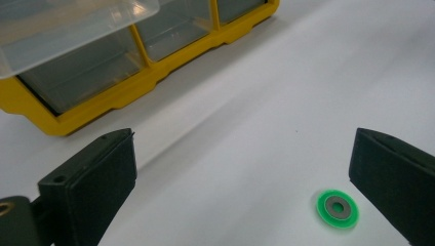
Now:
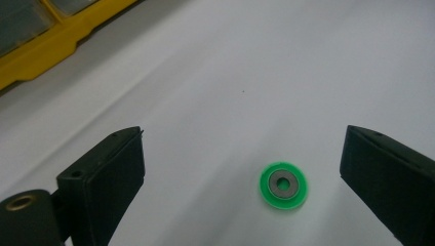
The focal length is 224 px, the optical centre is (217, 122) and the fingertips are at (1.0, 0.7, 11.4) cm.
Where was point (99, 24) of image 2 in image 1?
[174, 68]
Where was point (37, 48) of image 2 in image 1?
[130, 85]
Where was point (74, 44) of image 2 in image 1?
[155, 83]
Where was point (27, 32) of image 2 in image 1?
[122, 72]
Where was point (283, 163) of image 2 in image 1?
[336, 191]
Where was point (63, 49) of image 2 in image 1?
[146, 86]
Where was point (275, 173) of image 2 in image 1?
[330, 198]
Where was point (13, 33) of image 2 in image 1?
[112, 73]
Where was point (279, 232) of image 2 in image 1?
out of view
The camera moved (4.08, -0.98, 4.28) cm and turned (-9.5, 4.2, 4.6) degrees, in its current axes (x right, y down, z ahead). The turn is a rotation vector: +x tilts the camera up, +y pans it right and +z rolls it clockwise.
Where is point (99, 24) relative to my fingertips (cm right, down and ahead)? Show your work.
Same point in image 1: (174, 68)
Lens distortion: small
With the camera's turn undone = (174, 68) rotated by (9.5, -4.2, -4.6) degrees = (148, 30)
Parallax in x = 148 - 99 = 49 px
Pixels from centre = 148 - 217 = -69 px
Depth = (focal length * move right - pixels from centre * move ahead) / parallax = (224 * 4.08 - (-69) * 4.28) / 49 = (913.92 - (-295.32)) / 49 = 1209.24 / 49 = 24.7 cm
Right of the camera ~ -13.3 cm
Down from the camera ~ -11.1 cm
From the fingertips = (right, down, depth) - fingertips = (-13.3, -11.1, 24.7) - (1.0, 0.7, 11.4) = (-14.3, -11.8, 13.3) cm
Between the fingers? no
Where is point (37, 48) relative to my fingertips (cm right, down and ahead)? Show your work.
Same point in image 1: (130, 85)
Lens distortion: small
With the camera's turn undone = (130, 85) rotated by (9.5, -4.2, -4.6) degrees = (102, 52)
Parallax in x = 102 - 37 = 65 px
Pixels from centre = 102 - 217 = -115 px
Depth = (focal length * move right - pixels from centre * move ahead) / parallax = (224 * 4.08 - (-115) * 4.28) / 65 = (913.92 - (-492.2)) / 65 = 1406.12 / 65 = 21.6 cm
Right of the camera ~ -17.6 cm
Down from the camera ~ -7.3 cm
From the fingertips = (right, down, depth) - fingertips = (-17.6, -7.3, 21.6) - (1.0, 0.7, 11.4) = (-18.6, -8.0, 10.2) cm
Between the fingers? no
